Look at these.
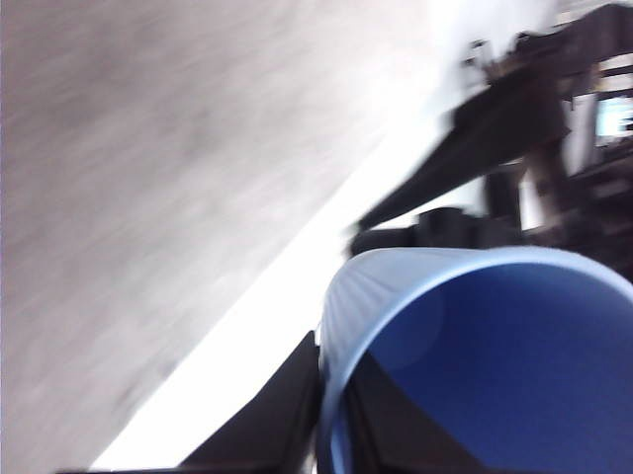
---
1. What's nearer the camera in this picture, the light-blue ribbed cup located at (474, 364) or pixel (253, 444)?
Pixel (253, 444), by the look of it.
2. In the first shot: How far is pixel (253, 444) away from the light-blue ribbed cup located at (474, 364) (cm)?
Best guess: 10.5 cm.
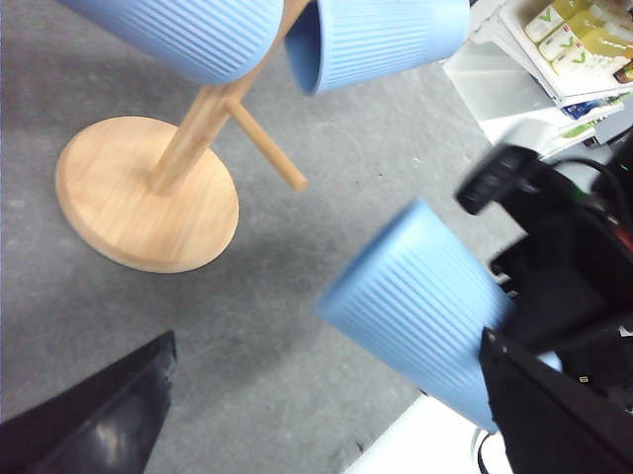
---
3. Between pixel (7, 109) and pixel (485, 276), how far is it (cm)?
Just about 37.8 cm.
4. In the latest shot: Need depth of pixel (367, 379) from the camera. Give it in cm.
It's about 44.3 cm away.
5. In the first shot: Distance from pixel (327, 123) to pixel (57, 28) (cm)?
Looks like 25.2 cm.
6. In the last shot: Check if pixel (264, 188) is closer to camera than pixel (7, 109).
no
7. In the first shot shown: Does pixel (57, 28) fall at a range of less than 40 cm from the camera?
yes
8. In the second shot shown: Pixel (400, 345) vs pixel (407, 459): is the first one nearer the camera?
yes
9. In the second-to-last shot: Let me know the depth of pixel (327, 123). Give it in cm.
Approximately 43.9 cm.
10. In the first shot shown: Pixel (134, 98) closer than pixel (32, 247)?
no
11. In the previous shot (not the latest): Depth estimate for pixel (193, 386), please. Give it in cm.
Depth: 29.6 cm.
